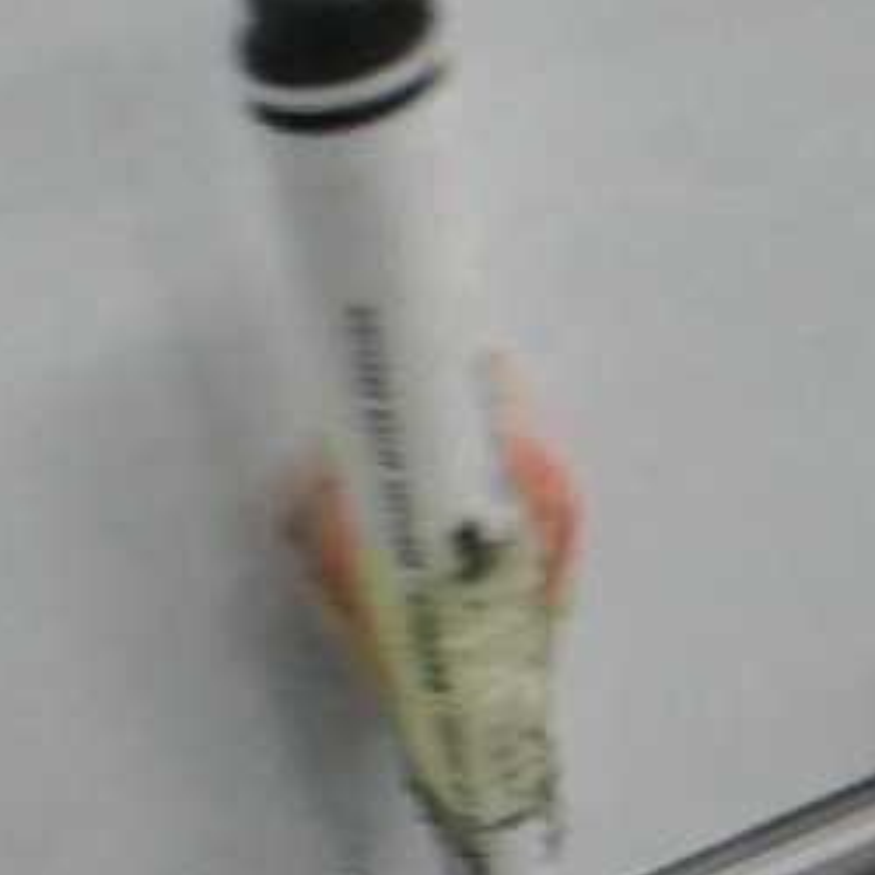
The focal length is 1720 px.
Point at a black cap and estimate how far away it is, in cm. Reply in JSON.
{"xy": [337, 1], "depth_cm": 13.2}
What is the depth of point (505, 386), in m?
0.189
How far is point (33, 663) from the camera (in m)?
0.184
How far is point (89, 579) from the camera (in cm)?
18.1
